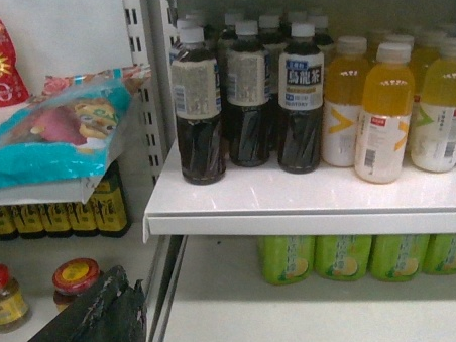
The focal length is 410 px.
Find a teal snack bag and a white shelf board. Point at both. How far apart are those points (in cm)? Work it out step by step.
Teal snack bag: at (341, 254), depth ≈ 73.6 cm
White shelf board: at (365, 336), depth ≈ 67.1 cm
Difference in the image plane ≈ 12.7 cm
Depth difference = 73.6 - 67.1 = 6.5 cm
Total distance = sqrt(difference in the image plane^2 + depth difference^2) = sqrt(12.7^2 + 6.5^2) = 14.3 cm
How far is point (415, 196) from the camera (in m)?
0.550
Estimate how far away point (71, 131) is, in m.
0.529
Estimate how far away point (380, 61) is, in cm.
51.3
